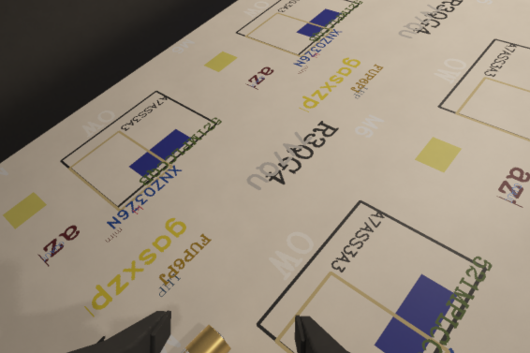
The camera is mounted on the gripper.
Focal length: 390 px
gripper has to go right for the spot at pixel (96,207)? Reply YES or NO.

NO

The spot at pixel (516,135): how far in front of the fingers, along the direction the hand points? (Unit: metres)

Around 0.249 m

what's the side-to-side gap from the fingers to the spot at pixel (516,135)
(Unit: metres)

Right by 0.276 m

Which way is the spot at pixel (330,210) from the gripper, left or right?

Right

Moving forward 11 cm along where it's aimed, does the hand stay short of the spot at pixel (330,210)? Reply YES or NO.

YES

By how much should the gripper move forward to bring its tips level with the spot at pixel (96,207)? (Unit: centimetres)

Around 24.9 cm

